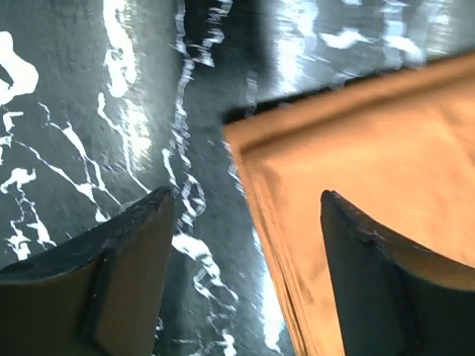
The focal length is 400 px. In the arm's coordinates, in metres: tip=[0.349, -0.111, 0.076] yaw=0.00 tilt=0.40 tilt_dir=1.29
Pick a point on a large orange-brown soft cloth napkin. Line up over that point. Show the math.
Large orange-brown soft cloth napkin: pixel (454, 151)
Where the gripper would land: (237, 124)
Offset right in the image ≈ 0.128 m
Offset up in the image ≈ -0.021 m
Image right, in the arm's axes = (cos(yaw), sin(yaw)) = (cos(0.00), sin(0.00)) = (1.000, 0.000)
Image up, in the arm's axes = (-sin(yaw), cos(yaw)) = (0.000, 1.000)
Move = offset right × image right + offset up × image up = 0.128 × (1.000, 0.000) + (-0.021) × (0.000, 1.000) = (0.128, -0.021) m
Goal = tip + move = (0.349, -0.111) + (0.128, -0.021) = (0.477, -0.132) m
Distance to move = √(0.128² + (-0.021)²) = 0.130 m
Lined up already (within 0.02 m)? 0.130 ≥ 0.02, so no
